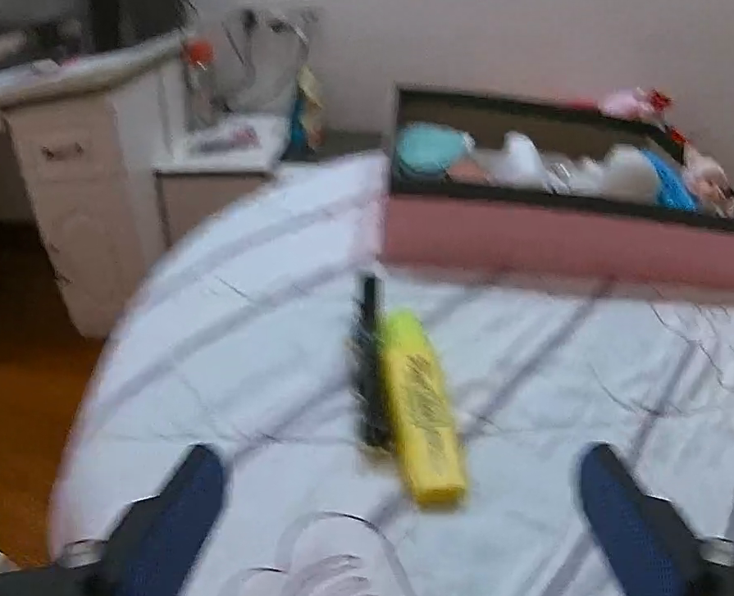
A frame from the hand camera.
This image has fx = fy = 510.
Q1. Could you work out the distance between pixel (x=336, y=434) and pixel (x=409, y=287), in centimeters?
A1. 11.5cm.

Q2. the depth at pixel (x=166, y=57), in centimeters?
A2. 109.9cm.

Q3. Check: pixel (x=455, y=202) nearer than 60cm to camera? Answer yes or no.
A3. Yes.

